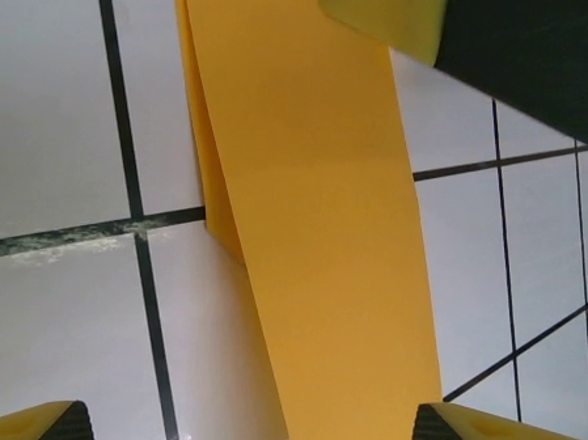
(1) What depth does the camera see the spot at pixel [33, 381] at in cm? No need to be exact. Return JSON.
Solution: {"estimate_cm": 12}
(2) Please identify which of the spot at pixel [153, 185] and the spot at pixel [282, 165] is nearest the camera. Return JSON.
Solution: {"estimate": "spot at pixel [153, 185]"}
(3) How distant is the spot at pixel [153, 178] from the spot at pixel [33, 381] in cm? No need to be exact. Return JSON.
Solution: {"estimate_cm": 6}
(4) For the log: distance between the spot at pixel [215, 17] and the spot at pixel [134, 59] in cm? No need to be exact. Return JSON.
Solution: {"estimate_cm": 3}
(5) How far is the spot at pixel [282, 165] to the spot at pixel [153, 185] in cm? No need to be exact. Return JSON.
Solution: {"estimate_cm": 5}
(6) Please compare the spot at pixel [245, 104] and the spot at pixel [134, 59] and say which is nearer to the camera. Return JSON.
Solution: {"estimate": "spot at pixel [134, 59]"}
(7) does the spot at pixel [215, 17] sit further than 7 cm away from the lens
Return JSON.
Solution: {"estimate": true}
